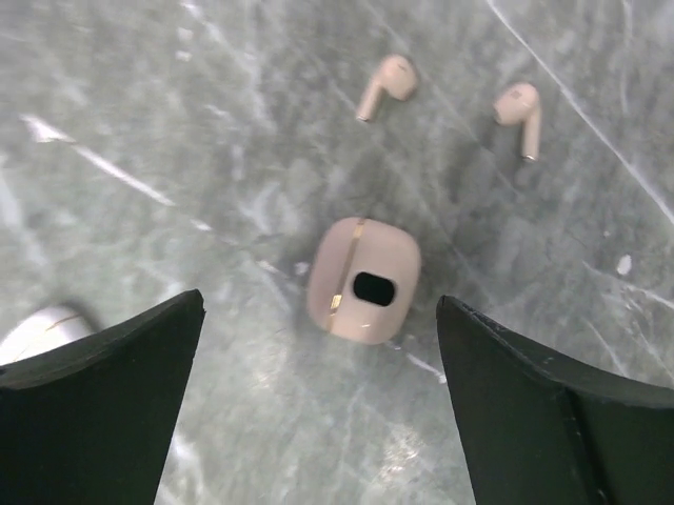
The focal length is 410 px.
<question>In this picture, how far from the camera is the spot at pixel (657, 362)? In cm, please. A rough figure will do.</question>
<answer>Approximately 18 cm.</answer>
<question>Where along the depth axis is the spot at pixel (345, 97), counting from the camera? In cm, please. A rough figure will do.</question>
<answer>Approximately 19 cm.</answer>
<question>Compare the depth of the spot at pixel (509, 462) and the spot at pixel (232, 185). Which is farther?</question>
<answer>The spot at pixel (232, 185).</answer>
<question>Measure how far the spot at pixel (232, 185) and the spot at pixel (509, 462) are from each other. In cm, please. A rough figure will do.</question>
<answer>Approximately 17 cm.</answer>
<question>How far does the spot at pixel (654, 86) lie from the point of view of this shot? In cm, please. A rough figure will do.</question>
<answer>Approximately 17 cm.</answer>
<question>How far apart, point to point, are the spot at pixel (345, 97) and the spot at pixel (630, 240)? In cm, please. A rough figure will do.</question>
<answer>Approximately 14 cm.</answer>
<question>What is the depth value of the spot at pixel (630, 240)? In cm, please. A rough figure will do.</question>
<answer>Approximately 17 cm.</answer>
